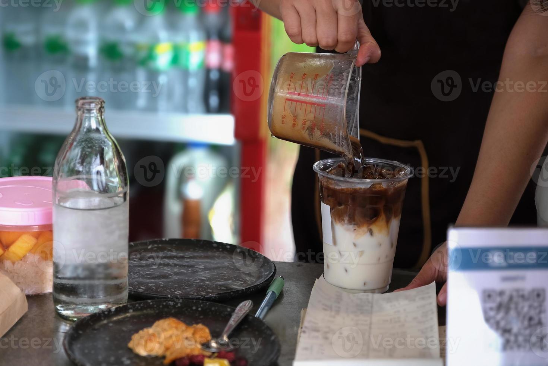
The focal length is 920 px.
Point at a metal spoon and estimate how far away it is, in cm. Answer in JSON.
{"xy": [228, 329], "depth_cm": 76.6}
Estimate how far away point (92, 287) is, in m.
0.804
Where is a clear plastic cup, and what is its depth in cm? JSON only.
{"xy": [361, 225], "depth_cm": 87.0}
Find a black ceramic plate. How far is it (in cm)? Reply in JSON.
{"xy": [195, 270], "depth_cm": 91.4}
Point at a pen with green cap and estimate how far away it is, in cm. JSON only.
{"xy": [270, 296], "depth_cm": 85.1}
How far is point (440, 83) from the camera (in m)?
1.088
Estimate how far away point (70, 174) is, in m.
0.806
